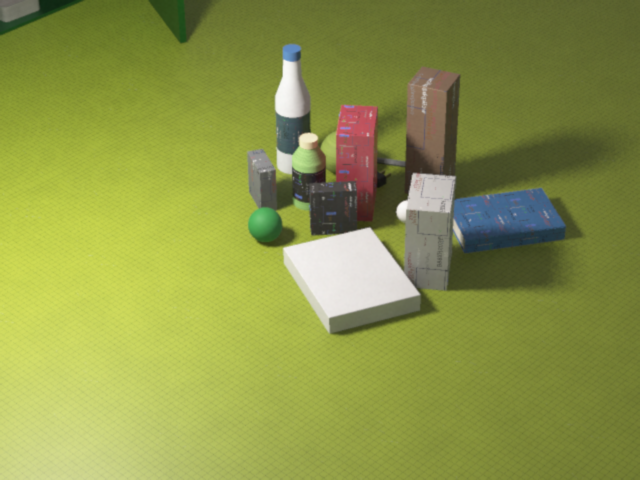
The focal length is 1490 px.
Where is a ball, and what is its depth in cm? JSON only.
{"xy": [265, 224], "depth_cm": 239.8}
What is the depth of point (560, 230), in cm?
242.3
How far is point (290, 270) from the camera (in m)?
2.361
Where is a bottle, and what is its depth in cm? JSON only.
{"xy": [307, 169], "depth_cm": 246.3}
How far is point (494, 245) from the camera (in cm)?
241.0
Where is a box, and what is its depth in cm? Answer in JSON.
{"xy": [333, 207], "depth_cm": 242.0}
